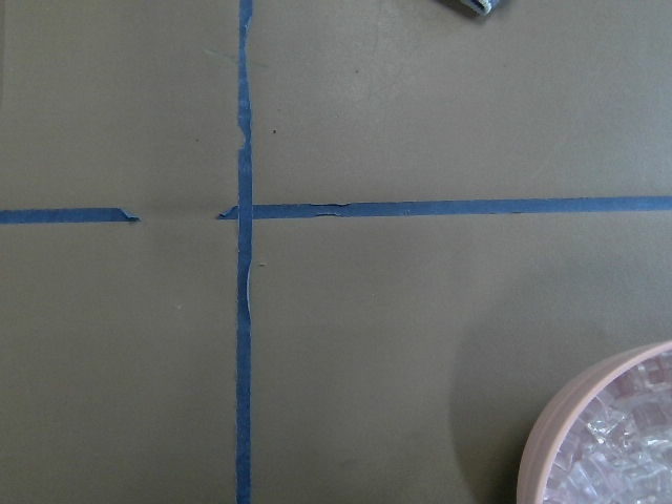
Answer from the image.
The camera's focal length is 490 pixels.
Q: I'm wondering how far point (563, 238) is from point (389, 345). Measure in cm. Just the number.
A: 14.4
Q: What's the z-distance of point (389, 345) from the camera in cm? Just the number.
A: 33.3
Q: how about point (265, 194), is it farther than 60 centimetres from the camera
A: No
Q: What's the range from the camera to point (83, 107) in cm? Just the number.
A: 34.7
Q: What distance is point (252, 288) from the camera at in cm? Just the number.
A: 33.6
